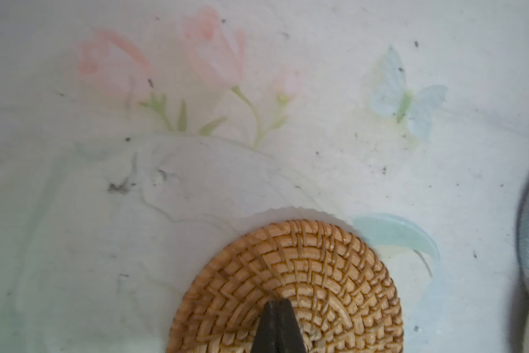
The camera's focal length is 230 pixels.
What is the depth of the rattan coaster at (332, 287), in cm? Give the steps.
True size ≈ 10.1 cm
Edges: (178, 308), (401, 308)
Size in pixels = 401 - 178 = 223 px
Distance from the camera = focal length · true size / size in pixels = 230 · 10.1 / 223 = 10.4 cm
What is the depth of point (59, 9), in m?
0.082
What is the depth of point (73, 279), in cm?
8.4
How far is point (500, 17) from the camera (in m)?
0.130
